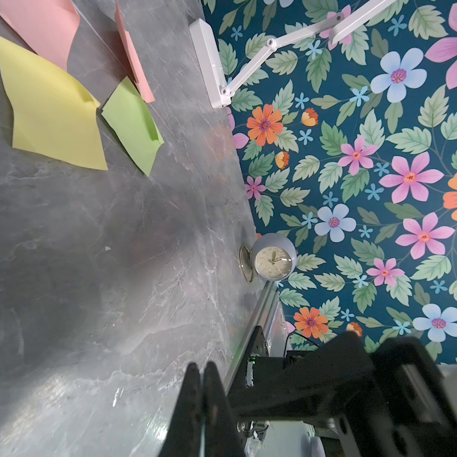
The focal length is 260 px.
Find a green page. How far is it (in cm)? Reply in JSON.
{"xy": [125, 111], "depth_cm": 26.9}
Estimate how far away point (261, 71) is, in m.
0.60
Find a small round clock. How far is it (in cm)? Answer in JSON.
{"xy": [273, 259], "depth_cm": 49.2}
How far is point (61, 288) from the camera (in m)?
0.18
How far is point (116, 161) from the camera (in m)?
0.25
